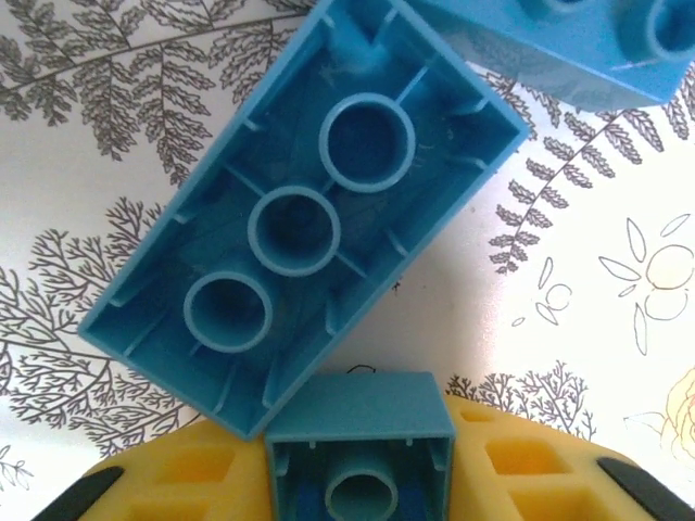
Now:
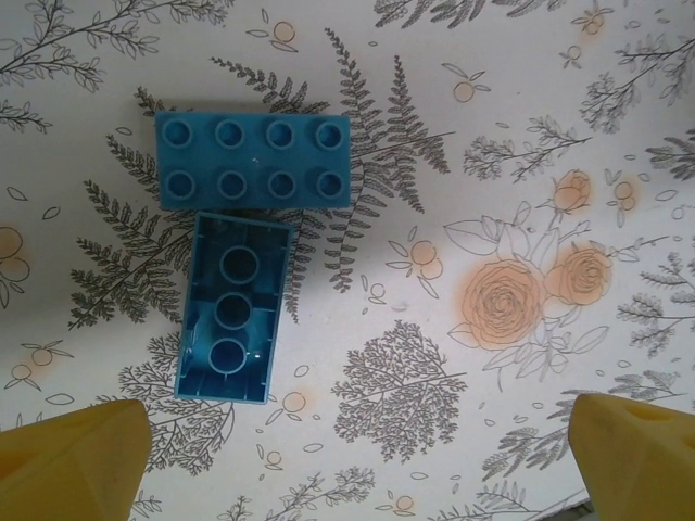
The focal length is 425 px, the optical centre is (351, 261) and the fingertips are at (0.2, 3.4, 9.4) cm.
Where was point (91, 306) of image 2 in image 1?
[28, 81]
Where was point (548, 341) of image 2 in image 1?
out of view
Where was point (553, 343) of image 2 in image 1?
out of view
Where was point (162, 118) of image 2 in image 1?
out of view
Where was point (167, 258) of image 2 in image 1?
[215, 54]
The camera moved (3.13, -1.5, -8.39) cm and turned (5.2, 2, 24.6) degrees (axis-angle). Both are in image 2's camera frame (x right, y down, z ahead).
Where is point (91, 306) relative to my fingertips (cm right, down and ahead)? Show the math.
In image 1: (28, 81)
Lens distortion: small
Without the rotation = (28, 81) rotated by (-5.2, -2, -24.6) degrees = (-28, 272)
Parallax in x = -28 - 91 = -119 px
Pixels from centre = -28 - 351 = -379 px
Depth = (focal length * move right - pixels from centre * move ahead) / parallax = (425 * 3.13 - (-379) * (-8.39)) / (-119) = (1330.25 - 3179.81) / (-119) = -1849.56 / (-119) = 15.5 cm
Right of the camera = (x - centre x) * depth / focal length = (91 - 351) * 15.5 / 425 = -9.5 cm
Down from the camera = (y - centre y) * depth / focal length = (306 - 261) * 15.5 / 425 = 1.6 cm
From the fingertips = (right, down, depth) - fingertips = (-9.5, 1.6, 15.5) - (0.2, 3.4, 9.4) = (-9.7, -1.8, 6.1) cm
Is that point where the fingertips would close? no
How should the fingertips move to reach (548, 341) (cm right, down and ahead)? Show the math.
In image 1: out of view, so can't triangulate
Estimated depth ~ 19.3 cm
Right of the camera ~ 9.1 cm
Down from the camera ~ 3.7 cm
From the fingertips = (right, down, depth) - fingertips = (9.1, 3.7, 19.3) - (0.2, 3.4, 9.4) = (8.9, 0.3, 9.9) cm
Is that point where the fingertips would close? no
